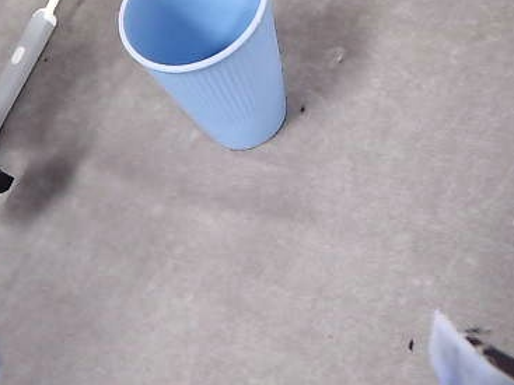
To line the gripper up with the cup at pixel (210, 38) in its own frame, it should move 0.6 cm to the left and 3.4 cm up.
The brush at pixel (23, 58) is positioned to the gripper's left.
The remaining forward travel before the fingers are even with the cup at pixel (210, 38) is 30.2 cm.
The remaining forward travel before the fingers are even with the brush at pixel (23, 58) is 38.4 cm.
